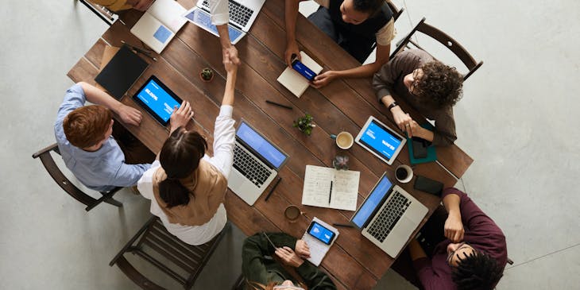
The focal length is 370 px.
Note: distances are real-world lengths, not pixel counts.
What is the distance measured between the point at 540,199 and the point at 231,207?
100 inches

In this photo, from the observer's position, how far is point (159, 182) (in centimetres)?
165

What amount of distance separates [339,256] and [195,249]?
88 centimetres

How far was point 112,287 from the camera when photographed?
276 cm

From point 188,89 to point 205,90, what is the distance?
0.10 metres

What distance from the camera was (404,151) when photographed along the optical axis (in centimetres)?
216

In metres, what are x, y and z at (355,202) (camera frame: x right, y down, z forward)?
(0.37, 0.32, 2.09)

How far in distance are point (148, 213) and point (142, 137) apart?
986 mm

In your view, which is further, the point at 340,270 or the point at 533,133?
the point at 533,133

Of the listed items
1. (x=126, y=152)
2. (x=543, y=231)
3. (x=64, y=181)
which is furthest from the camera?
(x=543, y=231)

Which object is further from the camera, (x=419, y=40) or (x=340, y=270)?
(x=419, y=40)

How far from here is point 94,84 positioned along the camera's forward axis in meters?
2.13

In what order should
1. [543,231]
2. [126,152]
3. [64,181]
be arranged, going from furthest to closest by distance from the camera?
[543,231]
[126,152]
[64,181]

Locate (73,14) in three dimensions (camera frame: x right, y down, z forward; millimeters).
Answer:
(-1804, -1085, 3090)

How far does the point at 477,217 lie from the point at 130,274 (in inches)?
75.6

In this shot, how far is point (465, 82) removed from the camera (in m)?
3.13

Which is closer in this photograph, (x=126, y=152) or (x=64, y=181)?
(x=64, y=181)

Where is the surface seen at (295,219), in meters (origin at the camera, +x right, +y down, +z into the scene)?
(0.03, 0.42, 2.06)

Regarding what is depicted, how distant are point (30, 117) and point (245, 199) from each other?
81.8 inches

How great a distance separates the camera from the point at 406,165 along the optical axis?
6.93 ft

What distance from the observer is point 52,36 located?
305cm

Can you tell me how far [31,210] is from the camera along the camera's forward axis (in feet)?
9.32

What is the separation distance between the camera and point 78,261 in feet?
9.14
